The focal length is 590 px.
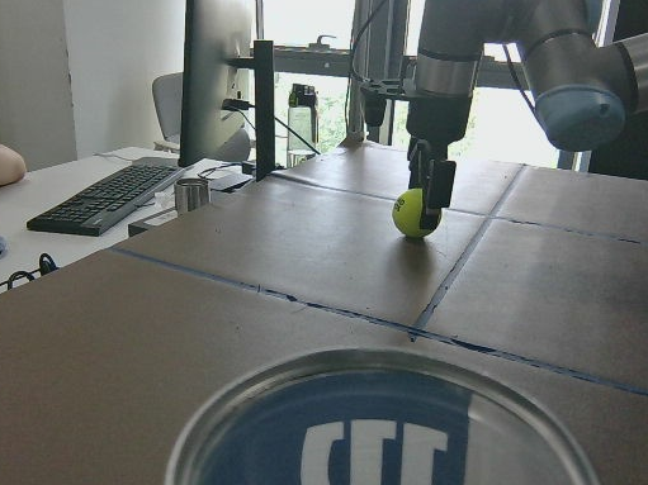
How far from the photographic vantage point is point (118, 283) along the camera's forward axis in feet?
2.124

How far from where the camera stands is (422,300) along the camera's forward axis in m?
0.638

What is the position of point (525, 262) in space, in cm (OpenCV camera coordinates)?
(25.4, 2.5, 75.3)

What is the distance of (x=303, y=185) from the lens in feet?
3.422

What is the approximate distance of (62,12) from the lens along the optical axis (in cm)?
199.2

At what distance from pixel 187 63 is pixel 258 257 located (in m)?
0.395

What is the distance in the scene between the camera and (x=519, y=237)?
0.837m

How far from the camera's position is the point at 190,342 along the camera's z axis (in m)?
0.540

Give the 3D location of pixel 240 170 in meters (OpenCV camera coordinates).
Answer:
(-0.207, -0.179, 1.447)

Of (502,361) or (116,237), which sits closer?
(502,361)

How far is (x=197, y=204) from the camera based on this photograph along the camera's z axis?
0.934 metres

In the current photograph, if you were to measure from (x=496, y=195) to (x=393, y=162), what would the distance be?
0.872ft

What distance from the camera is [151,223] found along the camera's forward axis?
91.3 centimetres

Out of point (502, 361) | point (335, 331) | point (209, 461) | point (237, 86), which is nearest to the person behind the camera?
point (209, 461)

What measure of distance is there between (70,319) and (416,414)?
33.8cm

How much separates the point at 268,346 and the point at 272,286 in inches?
4.89

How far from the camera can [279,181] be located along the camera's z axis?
105.3cm

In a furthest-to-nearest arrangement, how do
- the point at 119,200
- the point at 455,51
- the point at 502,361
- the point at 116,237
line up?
1. the point at 119,200
2. the point at 116,237
3. the point at 455,51
4. the point at 502,361

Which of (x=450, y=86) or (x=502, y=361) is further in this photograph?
(x=450, y=86)

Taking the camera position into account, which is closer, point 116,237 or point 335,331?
point 335,331

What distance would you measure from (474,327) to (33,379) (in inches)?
15.83

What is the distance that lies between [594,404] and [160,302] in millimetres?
412

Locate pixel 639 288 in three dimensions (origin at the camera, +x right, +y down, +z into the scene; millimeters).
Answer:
(365, 53, 695)
